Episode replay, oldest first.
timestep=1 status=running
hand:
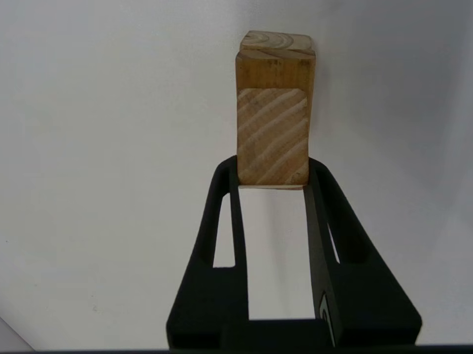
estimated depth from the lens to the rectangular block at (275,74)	0.100 meters
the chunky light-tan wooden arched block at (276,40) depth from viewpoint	0.125 meters
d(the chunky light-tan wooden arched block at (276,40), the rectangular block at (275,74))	0.033 meters
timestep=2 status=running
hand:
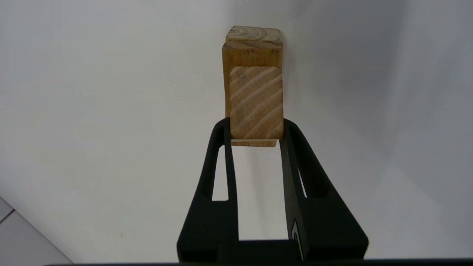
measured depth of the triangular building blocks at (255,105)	0.104 meters
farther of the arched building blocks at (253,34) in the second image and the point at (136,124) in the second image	the point at (136,124) in the second image
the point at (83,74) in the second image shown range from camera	0.190 meters
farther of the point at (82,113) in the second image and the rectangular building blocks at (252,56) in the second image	the point at (82,113) in the second image
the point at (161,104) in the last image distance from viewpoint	0.194 meters
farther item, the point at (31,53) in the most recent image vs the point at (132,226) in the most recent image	the point at (132,226) in the most recent image
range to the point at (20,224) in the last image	0.361 meters
